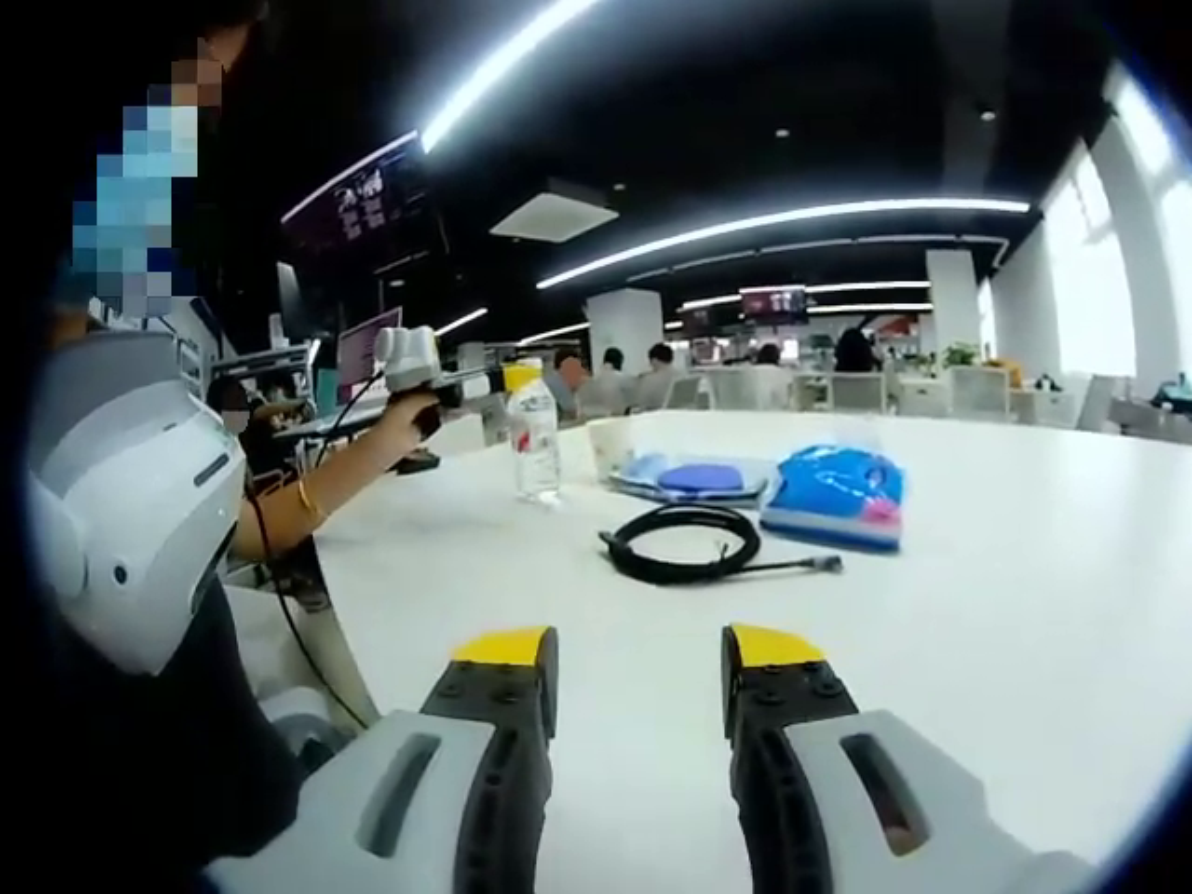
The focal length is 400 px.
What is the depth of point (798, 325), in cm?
355.3
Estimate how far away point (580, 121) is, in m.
2.190
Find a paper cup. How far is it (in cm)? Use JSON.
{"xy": [609, 436], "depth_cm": 52.8}
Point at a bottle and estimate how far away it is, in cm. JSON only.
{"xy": [531, 405], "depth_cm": 45.4}
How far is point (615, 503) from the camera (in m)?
0.460
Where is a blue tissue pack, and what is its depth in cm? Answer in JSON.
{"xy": [833, 494], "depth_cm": 29.7}
